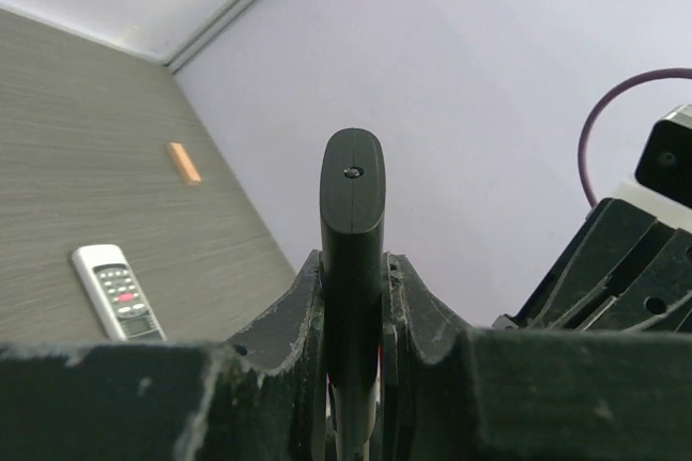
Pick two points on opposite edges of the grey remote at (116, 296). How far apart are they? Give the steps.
Physical size ~ 5.1 cm
Opposite edges: (93, 308), (139, 285)
Size in pixels = sqrt((139 - 93)**2 + (308 - 285)**2) = 51 px
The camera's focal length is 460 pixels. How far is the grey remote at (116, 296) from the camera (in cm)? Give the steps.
Depth = focal length * physical size / size in pixels = 460 * 5.1 / 51 = 46.0 cm
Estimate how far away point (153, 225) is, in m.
0.61
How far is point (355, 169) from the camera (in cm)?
10.2
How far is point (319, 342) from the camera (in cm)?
7.8
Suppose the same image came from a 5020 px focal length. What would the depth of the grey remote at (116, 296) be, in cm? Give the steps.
Depth = focal length * physical size / size in pixels = 5020 * 5.1 / 51 = 502.0 cm
